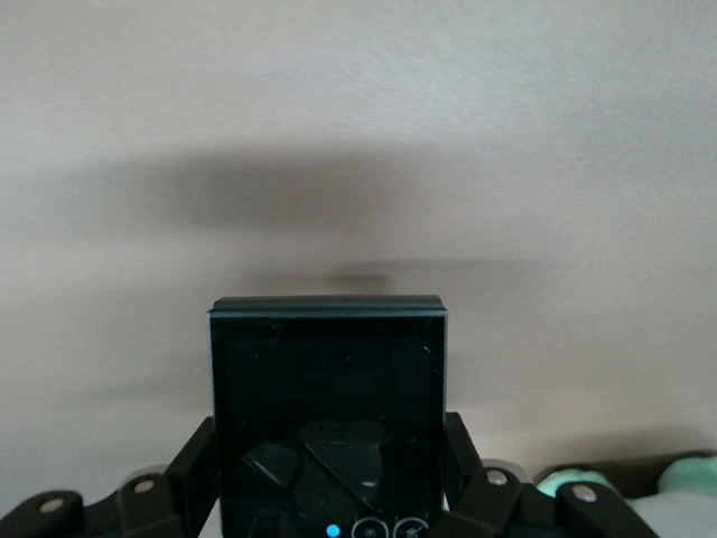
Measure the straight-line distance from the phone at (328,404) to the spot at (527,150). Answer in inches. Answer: 4.7
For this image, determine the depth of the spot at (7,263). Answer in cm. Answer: 17.7
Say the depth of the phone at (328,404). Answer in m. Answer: 0.135
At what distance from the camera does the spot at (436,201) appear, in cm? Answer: 17.2
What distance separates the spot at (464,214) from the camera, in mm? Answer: 174
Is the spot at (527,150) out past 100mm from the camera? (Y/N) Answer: Y
